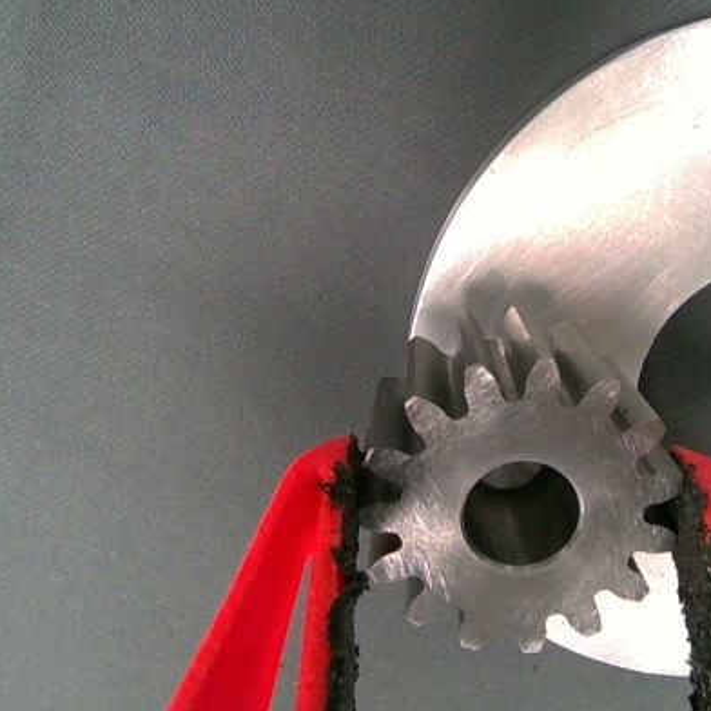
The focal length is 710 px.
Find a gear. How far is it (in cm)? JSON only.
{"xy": [530, 485], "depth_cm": 9.8}
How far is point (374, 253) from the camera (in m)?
0.13
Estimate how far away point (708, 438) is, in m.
0.14
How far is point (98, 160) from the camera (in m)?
0.12
